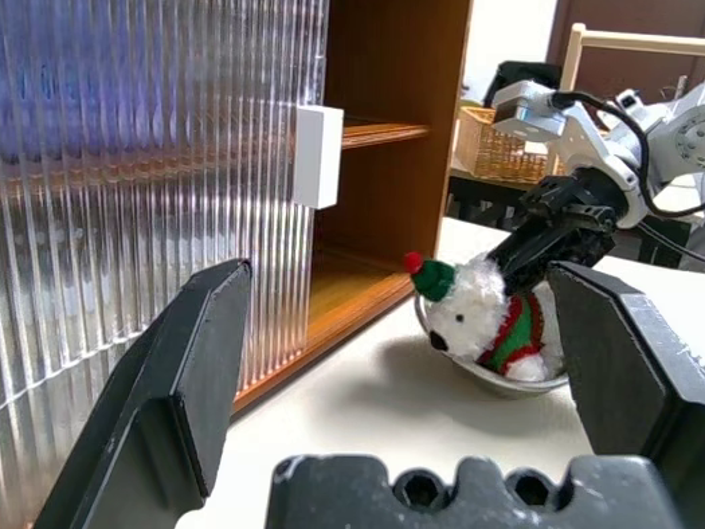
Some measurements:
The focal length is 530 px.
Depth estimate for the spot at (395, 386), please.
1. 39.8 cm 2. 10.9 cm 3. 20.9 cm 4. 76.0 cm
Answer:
1.
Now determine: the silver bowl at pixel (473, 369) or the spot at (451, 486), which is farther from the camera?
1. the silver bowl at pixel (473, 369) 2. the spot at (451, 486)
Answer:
1.
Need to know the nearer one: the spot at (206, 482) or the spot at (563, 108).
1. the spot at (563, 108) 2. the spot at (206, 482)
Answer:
2.
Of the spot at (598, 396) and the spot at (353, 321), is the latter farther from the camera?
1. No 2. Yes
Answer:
2.
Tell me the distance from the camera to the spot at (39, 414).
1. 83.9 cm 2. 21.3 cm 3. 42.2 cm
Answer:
2.
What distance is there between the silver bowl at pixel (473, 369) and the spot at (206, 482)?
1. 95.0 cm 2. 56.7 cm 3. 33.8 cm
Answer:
3.
